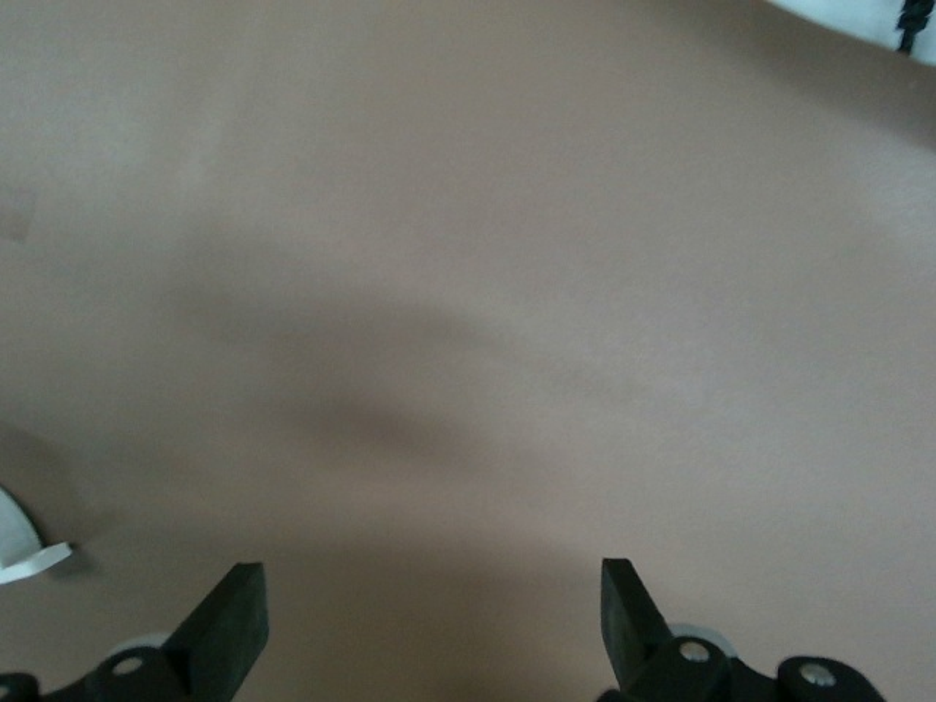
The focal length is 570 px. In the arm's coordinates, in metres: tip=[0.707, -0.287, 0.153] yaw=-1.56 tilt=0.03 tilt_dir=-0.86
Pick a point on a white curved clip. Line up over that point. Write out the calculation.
White curved clip: pixel (24, 556)
Where the gripper would land: (449, 447)
Gap right in the image: about -0.236 m
Gap up in the image: about -0.051 m
Image right, in the arm's axes = (cos(yaw), sin(yaw)) = (cos(-1.56), sin(-1.56)) = (0.011, -1.000)
Image up, in the arm's axes = (-sin(yaw), cos(yaw)) = (1.000, 0.011)
Move = gap right * image right + gap up * image up = -0.236 * (0.011, -1.000) + (-0.051) * (1.000, 0.011) = (-0.054, 0.235) m
Target = tip + move = (0.707, -0.287) + (-0.054, 0.235) = (0.653, -0.052) m
Distance to move = sqrt((-0.054)^2 + 0.235^2) = 0.241 m
Lined up already (within 0.02 m)? 0.241 >= 0.02, so no
